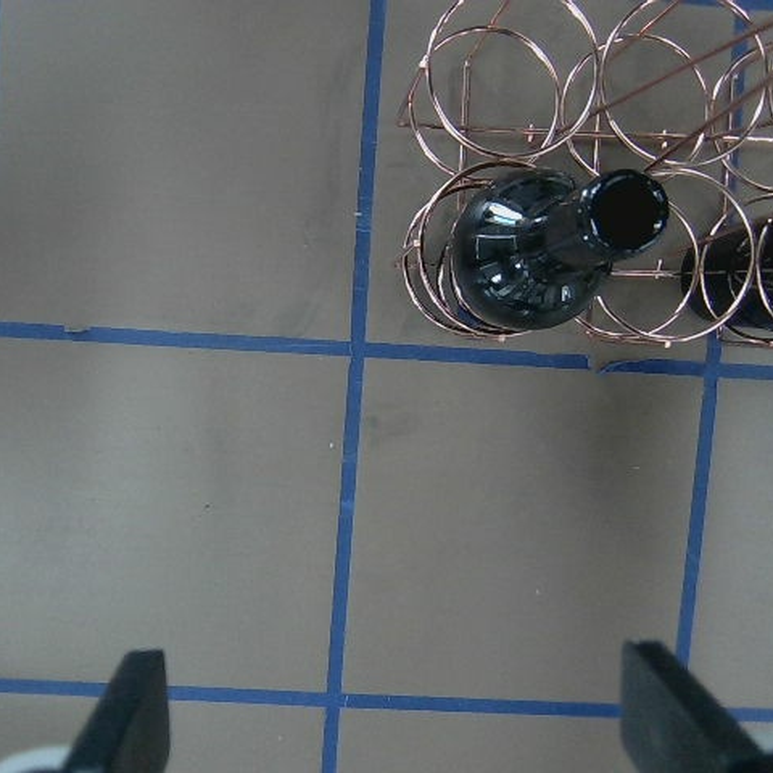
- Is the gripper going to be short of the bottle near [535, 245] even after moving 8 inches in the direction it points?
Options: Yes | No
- No
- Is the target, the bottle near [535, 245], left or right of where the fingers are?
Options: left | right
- right
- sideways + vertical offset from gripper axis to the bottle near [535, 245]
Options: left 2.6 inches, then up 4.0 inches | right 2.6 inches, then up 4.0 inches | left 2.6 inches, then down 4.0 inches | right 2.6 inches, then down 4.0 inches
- right 2.6 inches, then up 4.0 inches
